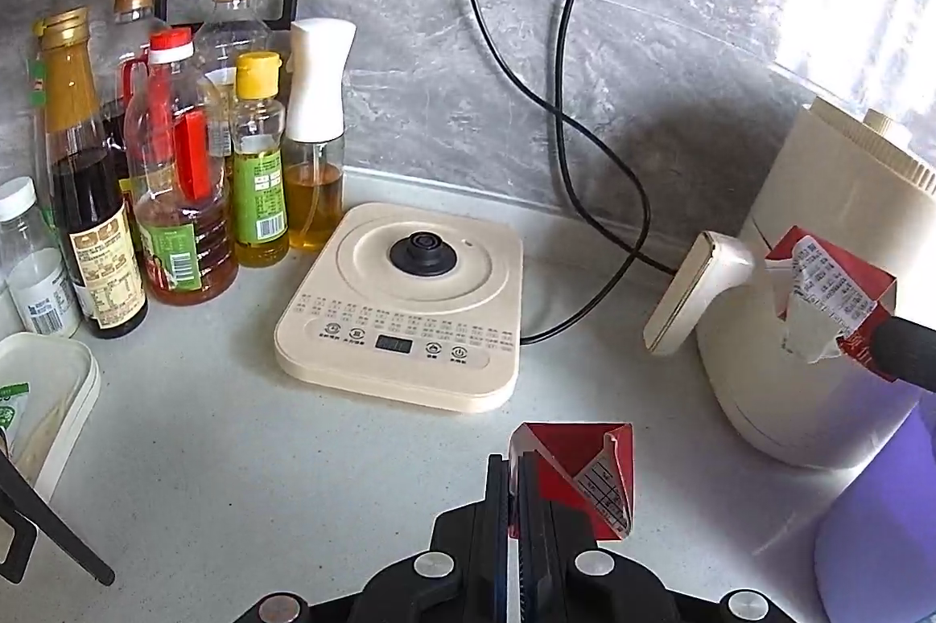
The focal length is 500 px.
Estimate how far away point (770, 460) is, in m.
0.359
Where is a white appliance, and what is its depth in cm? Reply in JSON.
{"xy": [406, 309], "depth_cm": 36.0}
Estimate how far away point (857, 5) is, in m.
0.293
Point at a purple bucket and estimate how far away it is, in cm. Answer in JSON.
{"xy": [902, 567], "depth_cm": 19.9}
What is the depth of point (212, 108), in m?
0.280
